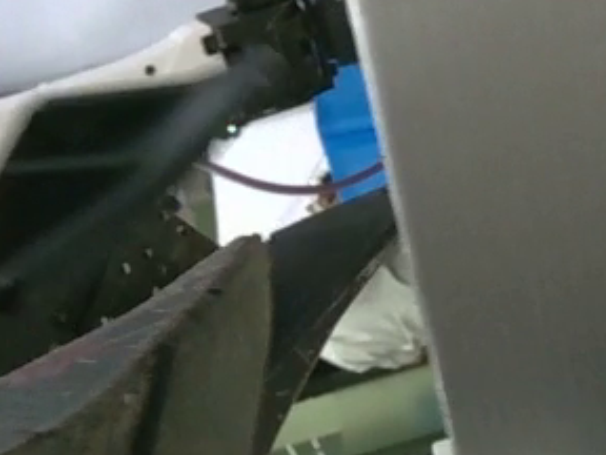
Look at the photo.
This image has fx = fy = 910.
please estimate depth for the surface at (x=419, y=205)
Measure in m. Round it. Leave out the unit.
0.09

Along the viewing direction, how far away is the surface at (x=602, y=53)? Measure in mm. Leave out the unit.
77

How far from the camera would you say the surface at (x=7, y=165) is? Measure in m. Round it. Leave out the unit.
0.26

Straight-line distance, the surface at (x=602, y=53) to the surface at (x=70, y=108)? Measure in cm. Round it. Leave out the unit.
21

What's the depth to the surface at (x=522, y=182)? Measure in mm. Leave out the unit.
86

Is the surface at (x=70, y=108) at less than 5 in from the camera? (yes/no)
no

